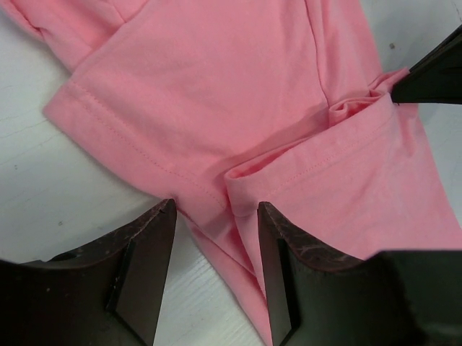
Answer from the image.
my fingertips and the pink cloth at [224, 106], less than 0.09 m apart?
Yes
